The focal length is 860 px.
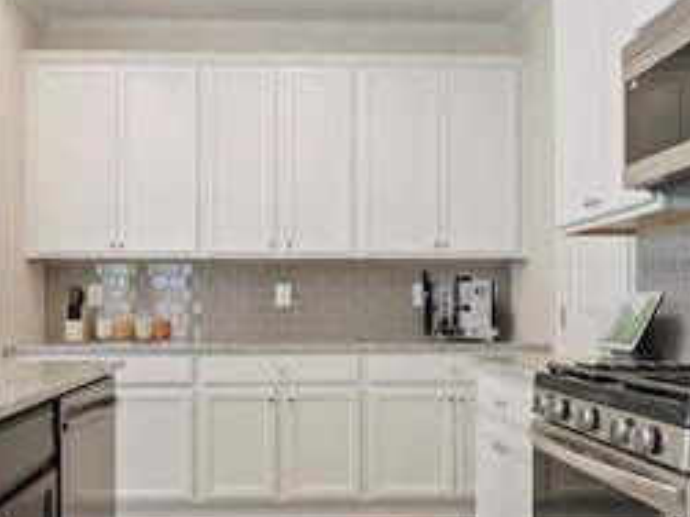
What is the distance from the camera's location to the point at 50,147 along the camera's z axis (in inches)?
178

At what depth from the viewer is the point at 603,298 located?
3.59 meters

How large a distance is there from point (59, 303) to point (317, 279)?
148cm

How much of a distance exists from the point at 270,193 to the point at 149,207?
65 cm

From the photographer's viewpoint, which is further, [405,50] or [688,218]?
[405,50]

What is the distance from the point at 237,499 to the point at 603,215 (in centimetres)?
239

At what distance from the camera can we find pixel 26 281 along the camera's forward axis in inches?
176

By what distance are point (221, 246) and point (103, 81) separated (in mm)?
1076

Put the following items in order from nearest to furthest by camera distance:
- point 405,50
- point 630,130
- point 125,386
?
point 630,130
point 125,386
point 405,50

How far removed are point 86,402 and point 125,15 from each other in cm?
289

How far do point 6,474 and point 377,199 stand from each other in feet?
10.2

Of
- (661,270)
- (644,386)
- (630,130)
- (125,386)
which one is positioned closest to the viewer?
(644,386)

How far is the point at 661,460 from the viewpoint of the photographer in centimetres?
160

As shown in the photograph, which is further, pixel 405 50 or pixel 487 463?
pixel 405 50

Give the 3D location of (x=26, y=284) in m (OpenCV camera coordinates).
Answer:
(-1.70, 0.14, 4.46)

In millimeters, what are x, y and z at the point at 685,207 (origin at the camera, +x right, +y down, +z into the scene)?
(986, -143, 2558)

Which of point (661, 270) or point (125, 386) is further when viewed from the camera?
point (125, 386)

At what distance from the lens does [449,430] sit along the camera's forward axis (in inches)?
172

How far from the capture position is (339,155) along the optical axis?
183 inches

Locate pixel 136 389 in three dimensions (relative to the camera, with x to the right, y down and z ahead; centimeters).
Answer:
(-107, 67, 427)

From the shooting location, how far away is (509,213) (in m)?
4.73

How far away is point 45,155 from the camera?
4.51 metres

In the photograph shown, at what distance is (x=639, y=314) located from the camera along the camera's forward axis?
3074 millimetres
